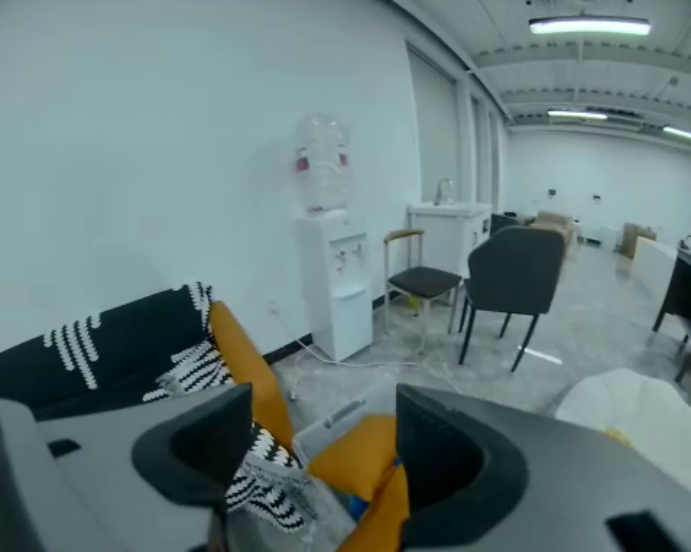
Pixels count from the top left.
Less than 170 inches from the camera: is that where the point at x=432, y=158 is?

yes

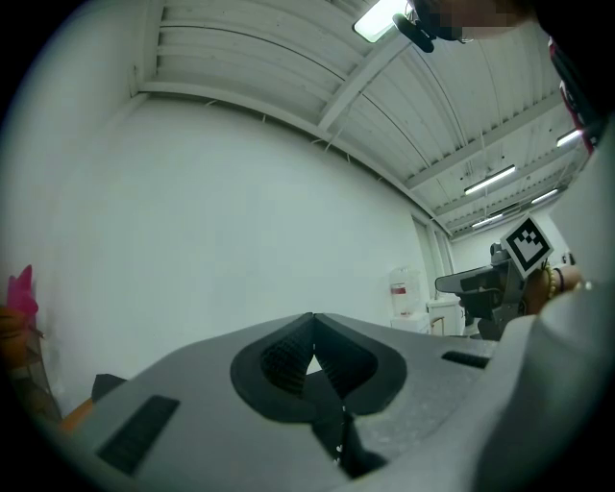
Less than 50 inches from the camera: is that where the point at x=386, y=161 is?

no

